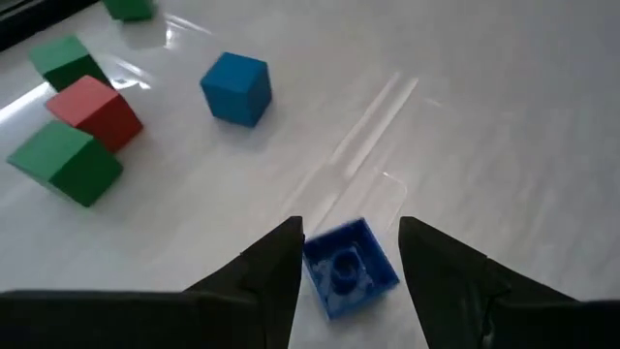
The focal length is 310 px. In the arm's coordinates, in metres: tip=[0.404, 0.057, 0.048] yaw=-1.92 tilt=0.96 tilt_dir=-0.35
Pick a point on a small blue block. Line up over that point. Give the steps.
Small blue block: pixel (348, 269)
Spot straight below the gripper: (335, 268)
Gap right in the picture ~ 0.007 m
Gap up in the picture ~ 0.002 m
Picture right, in the arm's axes = (cos(yaw), sin(yaw)) = (cos(-1.92), sin(-1.92)) = (-0.342, -0.940)
Picture up, in the arm's axes = (-sin(yaw), cos(yaw)) = (0.940, -0.342)
Move = gap right * picture right + gap up * picture up = 0.007 * (-0.342, -0.940) + 0.002 * (0.940, -0.342) = (-0.001, -0.007) m
Target = tip + move = (0.404, 0.057) + (-0.001, -0.007) = (0.403, 0.050) m
Length of the move = sqrt((-0.001)**2 + (-0.007)**2) = 0.007 m
Lined up before moving (within 0.02 m)? 0.007 < 0.02, so yes
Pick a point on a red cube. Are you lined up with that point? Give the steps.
Red cube: pixel (98, 109)
Spot straight below the gripper: (335, 268)
Gap right in the picture ~ -0.128 m
Gap up in the picture ~ 0.082 m
Picture right, in the arm's axes = (cos(yaw), sin(yaw)) = (cos(-1.92), sin(-1.92)) = (-0.342, -0.940)
Picture up, in the arm's axes = (-sin(yaw), cos(yaw)) = (0.940, -0.342)
Move = gap right * picture right + gap up * picture up = -0.128 * (-0.342, -0.940) + 0.082 * (0.940, -0.342) = (0.121, 0.092) m
Target = tip + move = (0.404, 0.057) + (0.121, 0.092) = (0.525, 0.149) m
Length of the move = sqrt(0.121**2 + 0.092**2) = 0.152 m
Lined up (within 0.02 m)? 0.152 >= 0.02, so no
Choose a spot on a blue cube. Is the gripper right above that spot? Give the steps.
Blue cube: pixel (234, 88)
Spot straight below the gripper: (335, 268)
Gap right in the picture ~ -0.054 m
Gap up in the picture ~ 0.094 m
Picture right, in the arm's axes = (cos(yaw), sin(yaw)) = (cos(-1.92), sin(-1.92)) = (-0.342, -0.940)
Picture up, in the arm's axes = (-sin(yaw), cos(yaw)) = (0.940, -0.342)
Move = gap right * picture right + gap up * picture up = -0.054 * (-0.342, -0.940) + 0.094 * (0.940, -0.342) = (0.107, 0.019) m
Target = tip + move = (0.404, 0.057) + (0.107, 0.019) = (0.511, 0.076) m
Length of the move = sqrt(0.107**2 + 0.019**2) = 0.109 m
Lined up (within 0.02 m)? 0.109 >= 0.02, so no
